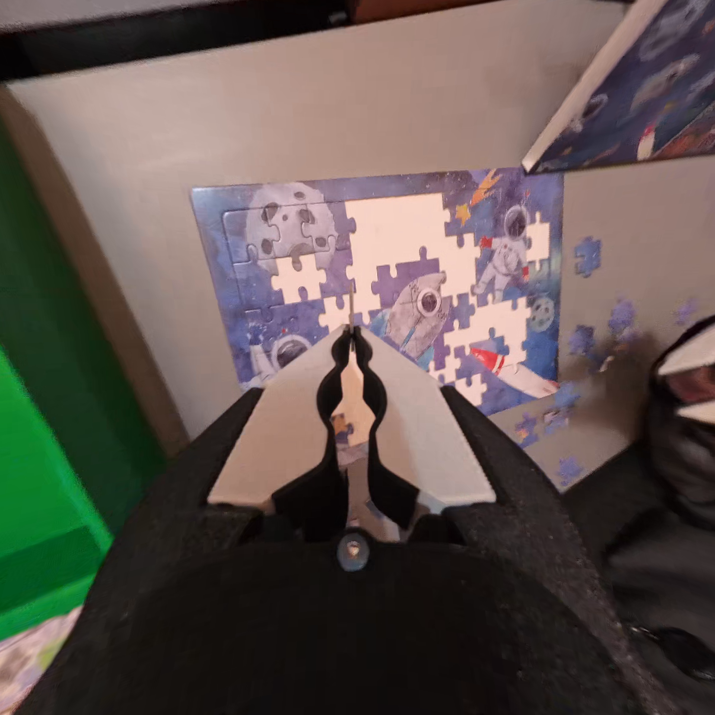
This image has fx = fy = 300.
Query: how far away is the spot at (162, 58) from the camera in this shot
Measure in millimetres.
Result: 166 mm.
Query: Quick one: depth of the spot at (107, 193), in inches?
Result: 6.6 in.
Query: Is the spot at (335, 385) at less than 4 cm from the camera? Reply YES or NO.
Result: NO.
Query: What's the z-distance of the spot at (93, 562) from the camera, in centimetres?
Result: 16.8 cm.
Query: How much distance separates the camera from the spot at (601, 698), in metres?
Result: 0.038 m.
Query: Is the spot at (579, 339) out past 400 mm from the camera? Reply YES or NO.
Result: NO.
